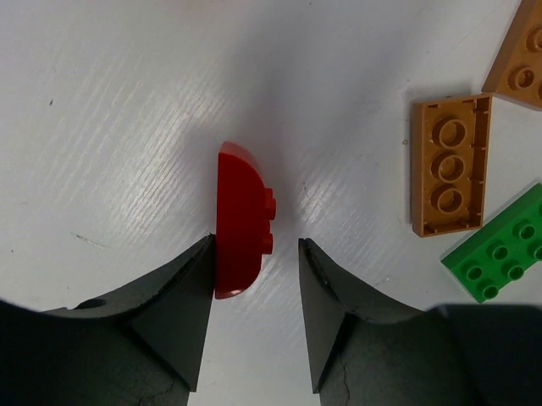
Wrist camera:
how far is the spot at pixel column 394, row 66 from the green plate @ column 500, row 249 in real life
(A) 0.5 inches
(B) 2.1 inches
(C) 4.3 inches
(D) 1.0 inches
C
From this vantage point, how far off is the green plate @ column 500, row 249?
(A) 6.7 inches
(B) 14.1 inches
A
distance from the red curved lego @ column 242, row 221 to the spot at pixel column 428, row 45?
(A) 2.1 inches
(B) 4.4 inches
B
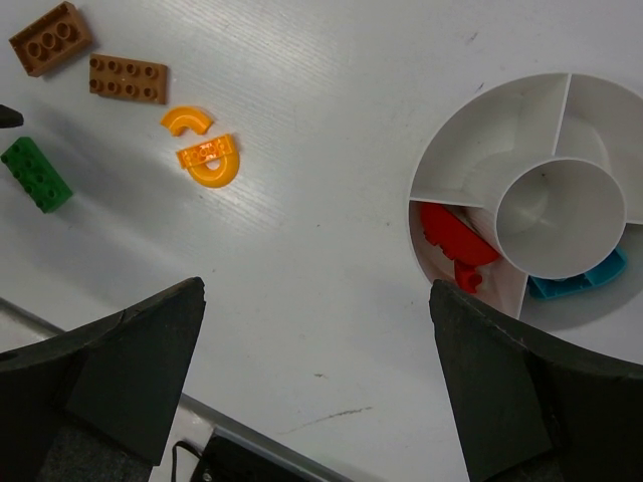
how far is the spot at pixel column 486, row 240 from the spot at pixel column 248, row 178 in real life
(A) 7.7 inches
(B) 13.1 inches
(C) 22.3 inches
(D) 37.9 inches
A
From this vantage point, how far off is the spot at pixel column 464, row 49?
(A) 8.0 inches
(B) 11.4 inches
B
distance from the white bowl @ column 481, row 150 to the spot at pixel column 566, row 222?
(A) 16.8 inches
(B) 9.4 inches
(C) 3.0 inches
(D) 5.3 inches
C
